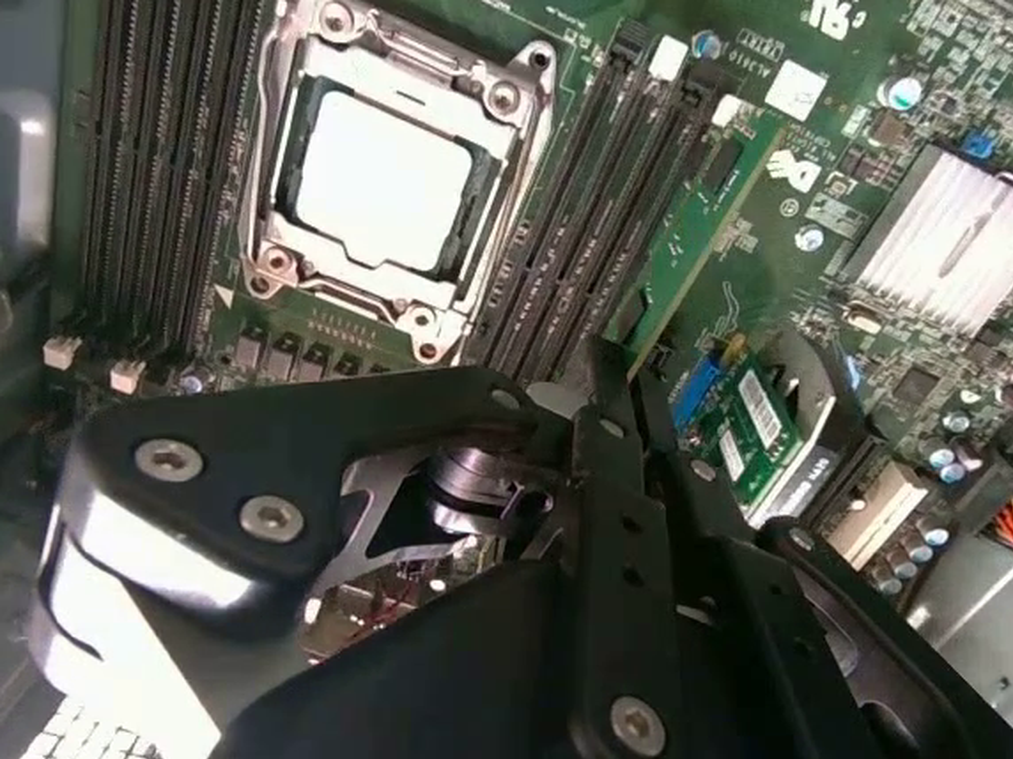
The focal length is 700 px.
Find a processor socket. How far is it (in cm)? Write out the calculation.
Pixel: (381, 177)
Edge pixels: (255, 153), (518, 209)
Size in the image = √((518 − 255)² + (209 − 153)²) = 269 px
Physical size ≈ 7.6 cm
Depth = focal length × physical size / size in the image = 700 × 7.6 / 269 = 19.8 cm
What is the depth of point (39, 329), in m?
0.227
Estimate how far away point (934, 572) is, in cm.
27.1
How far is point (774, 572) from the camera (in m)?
0.101
